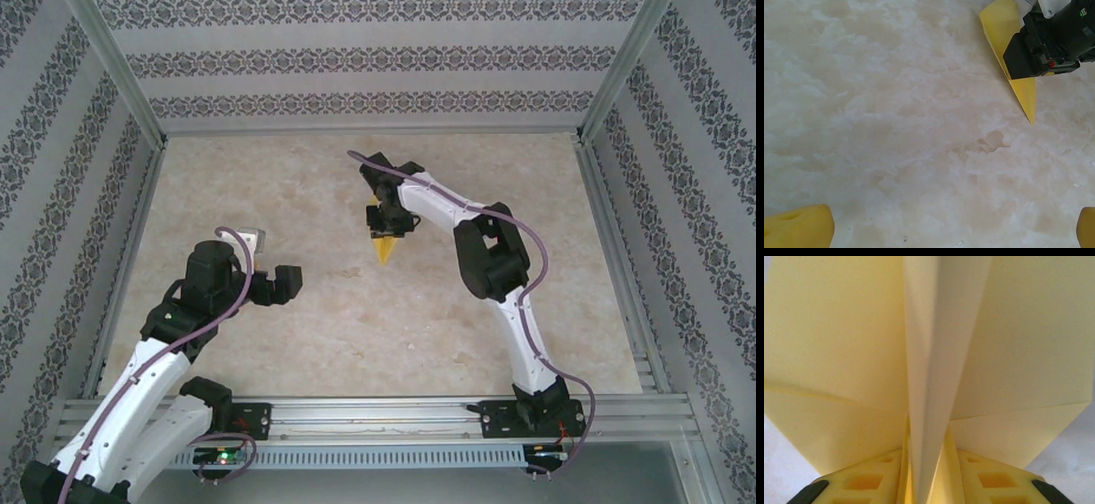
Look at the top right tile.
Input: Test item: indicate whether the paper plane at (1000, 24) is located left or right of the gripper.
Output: right
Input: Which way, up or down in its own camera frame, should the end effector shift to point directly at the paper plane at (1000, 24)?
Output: up
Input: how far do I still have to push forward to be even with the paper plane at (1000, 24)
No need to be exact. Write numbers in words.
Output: thirteen inches
